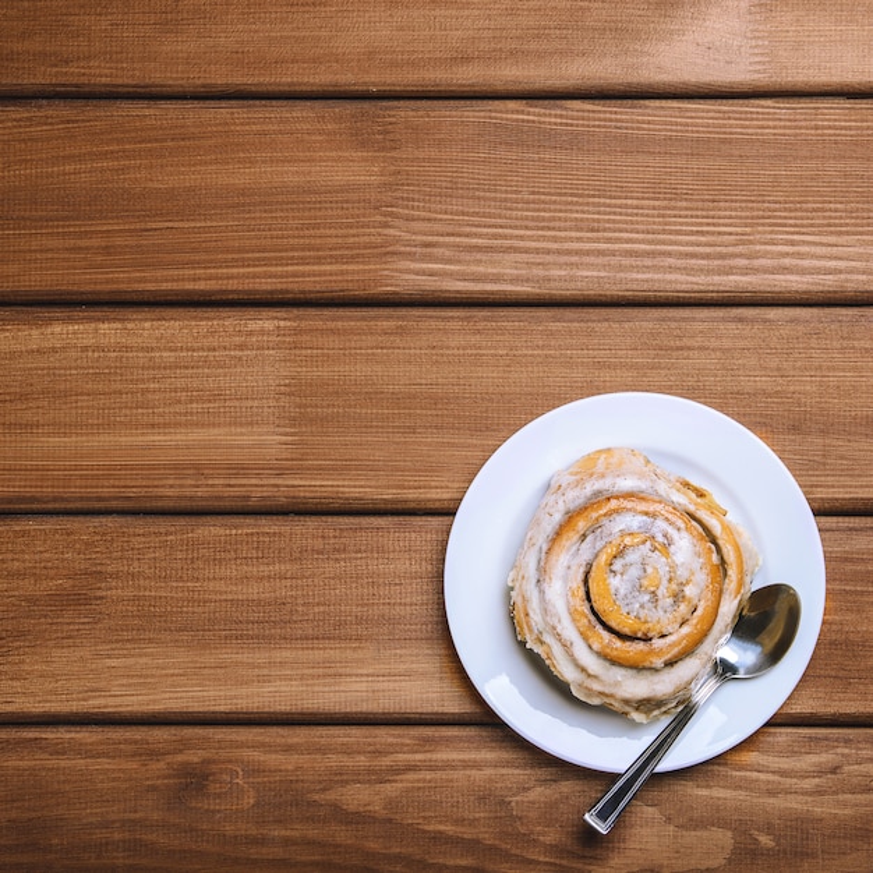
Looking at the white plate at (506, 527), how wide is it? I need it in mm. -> 176 millimeters or so.
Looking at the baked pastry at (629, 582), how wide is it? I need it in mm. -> 121 millimeters or so.
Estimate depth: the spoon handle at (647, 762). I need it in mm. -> Estimated at 706 millimeters.
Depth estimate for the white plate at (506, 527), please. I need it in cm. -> It's 72.8 centimeters away.
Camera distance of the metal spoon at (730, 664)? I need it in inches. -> About 28.0 inches.
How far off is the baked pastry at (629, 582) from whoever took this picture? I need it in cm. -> It's 69.1 centimeters away.
